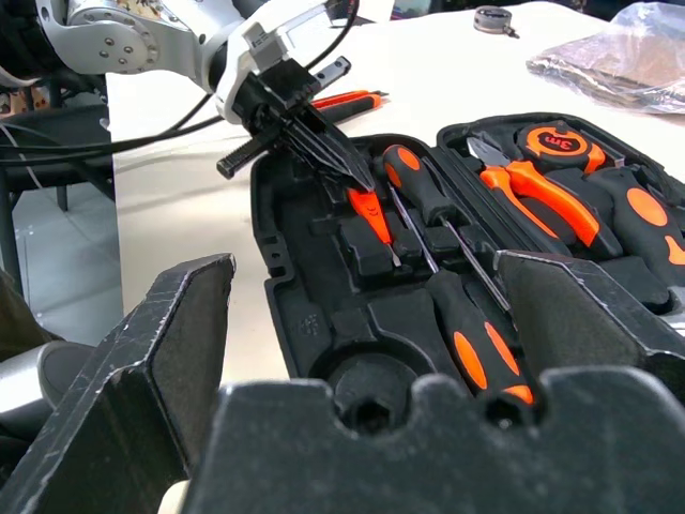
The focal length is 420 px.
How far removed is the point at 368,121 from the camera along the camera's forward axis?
42.9 cm

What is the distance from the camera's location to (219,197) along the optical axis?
0.326m

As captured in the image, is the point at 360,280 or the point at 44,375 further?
the point at 44,375

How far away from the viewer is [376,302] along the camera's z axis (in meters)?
0.224

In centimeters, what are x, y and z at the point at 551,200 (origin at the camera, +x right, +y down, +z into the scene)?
(14.4, -3.6, 28.2)

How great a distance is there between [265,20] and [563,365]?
23.5 centimetres

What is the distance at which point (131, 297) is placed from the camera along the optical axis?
25.4 centimetres

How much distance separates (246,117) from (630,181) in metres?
0.267

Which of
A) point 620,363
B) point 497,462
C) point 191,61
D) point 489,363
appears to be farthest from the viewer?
point 191,61

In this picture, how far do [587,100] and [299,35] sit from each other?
0.360 meters

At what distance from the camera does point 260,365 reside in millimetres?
219

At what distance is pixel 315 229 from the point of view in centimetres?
28.5

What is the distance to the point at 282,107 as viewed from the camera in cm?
27.6

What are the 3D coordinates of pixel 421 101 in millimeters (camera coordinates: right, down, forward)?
(92, -170, 466)

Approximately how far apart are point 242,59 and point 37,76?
0.162 meters

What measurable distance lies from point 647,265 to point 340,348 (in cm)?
18.0

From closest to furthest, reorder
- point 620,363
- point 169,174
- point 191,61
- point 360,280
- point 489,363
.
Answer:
point 620,363 < point 489,363 < point 360,280 < point 191,61 < point 169,174

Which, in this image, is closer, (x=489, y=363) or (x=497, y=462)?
(x=497, y=462)

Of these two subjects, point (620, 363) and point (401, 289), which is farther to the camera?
point (401, 289)

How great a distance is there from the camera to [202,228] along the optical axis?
300mm

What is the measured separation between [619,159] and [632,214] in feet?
0.264

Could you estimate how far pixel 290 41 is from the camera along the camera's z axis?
24.5 cm

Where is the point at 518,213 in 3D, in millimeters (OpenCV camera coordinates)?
(114, -26, 266)
